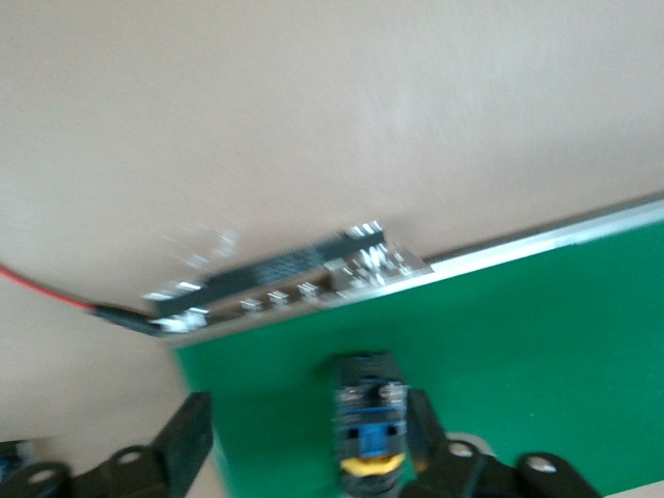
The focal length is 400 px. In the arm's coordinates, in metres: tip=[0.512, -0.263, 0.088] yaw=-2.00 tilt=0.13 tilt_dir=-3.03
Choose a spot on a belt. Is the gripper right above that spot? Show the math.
Belt: at (540, 343)
Where the gripper would land: (309, 365)
Error right in the picture ≈ 0.118 m
Error up in the picture ≈ 0.006 m
Picture right, in the arm's axes = (cos(yaw), sin(yaw)) = (cos(-2.00), sin(-2.00)) = (-0.416, -0.909)
Picture up, in the arm's axes = (-sin(yaw), cos(yaw)) = (0.909, -0.416)
Move = error right * picture right + error up * picture up = 0.118 * (-0.416, -0.909) + 0.006 * (0.909, -0.416) = (-0.044, -0.110) m
Goal = tip + move = (0.512, -0.263) + (-0.044, -0.110) = (0.468, -0.373) m
Length of the move = sqrt((-0.044)^2 + (-0.110)^2) = 0.118 m
Lined up (within 0.02 m)? 0.118 >= 0.02, so no
